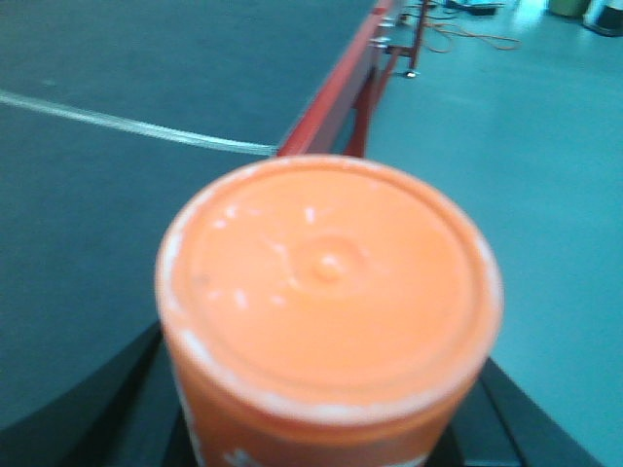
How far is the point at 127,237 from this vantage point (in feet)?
1.77

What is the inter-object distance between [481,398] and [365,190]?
0.139 ft

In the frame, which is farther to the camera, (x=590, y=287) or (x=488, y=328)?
(x=590, y=287)

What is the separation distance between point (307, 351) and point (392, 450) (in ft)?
0.06

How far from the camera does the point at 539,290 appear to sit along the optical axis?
1902 mm

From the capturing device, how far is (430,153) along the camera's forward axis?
2648mm

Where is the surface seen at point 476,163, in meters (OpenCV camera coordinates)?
(0.936, -0.262, 2.586)

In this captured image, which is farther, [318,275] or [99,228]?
[99,228]

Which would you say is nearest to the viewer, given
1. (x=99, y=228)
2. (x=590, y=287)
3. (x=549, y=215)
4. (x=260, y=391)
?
(x=260, y=391)

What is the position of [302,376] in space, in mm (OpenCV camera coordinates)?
(0, 23, 67)

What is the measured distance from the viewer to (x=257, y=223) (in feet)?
0.28

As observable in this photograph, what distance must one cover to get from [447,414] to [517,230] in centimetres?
232.6

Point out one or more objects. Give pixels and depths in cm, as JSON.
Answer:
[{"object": "large orange cylinder", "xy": [329, 276], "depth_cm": 8.0}]

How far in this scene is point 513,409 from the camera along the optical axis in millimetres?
83

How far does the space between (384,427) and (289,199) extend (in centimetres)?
4.3

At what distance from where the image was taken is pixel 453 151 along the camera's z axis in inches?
105.18

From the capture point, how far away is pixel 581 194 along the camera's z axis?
2.43 meters

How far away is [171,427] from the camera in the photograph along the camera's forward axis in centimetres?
8.5
